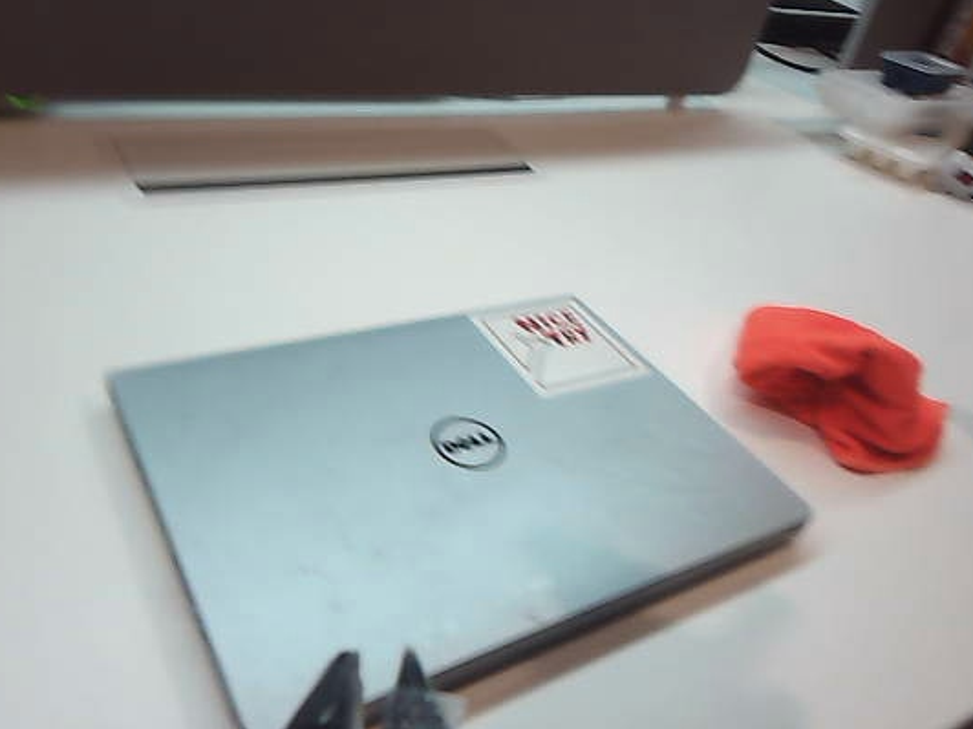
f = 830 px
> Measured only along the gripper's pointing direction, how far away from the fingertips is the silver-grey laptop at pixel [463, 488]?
About 277 millimetres.
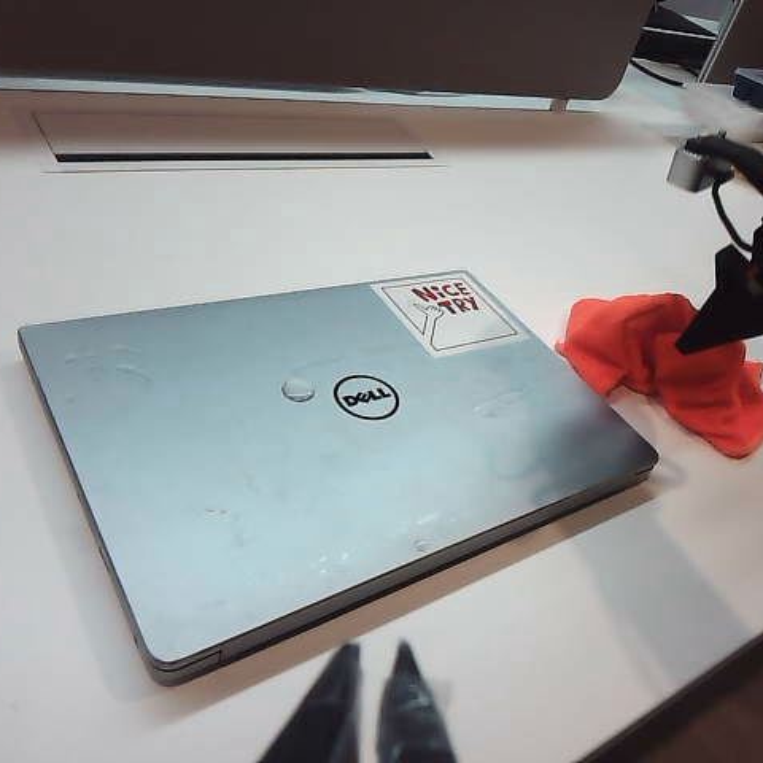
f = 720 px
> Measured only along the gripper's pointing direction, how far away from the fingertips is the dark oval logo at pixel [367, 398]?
About 317 millimetres.
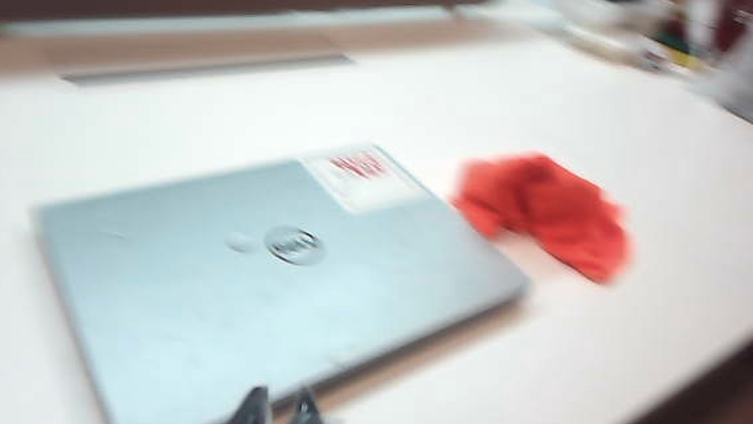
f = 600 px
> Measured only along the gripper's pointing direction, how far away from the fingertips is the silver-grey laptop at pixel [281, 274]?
About 283 millimetres.
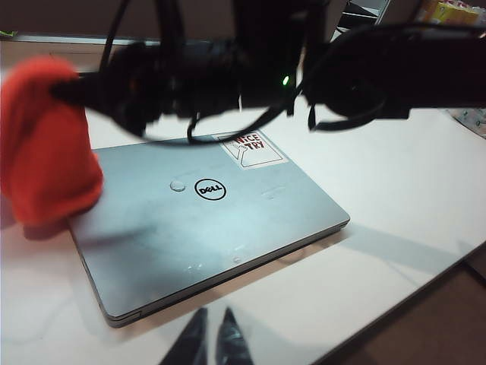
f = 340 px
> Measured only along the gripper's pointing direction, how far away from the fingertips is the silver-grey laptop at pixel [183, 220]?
About 256 millimetres.
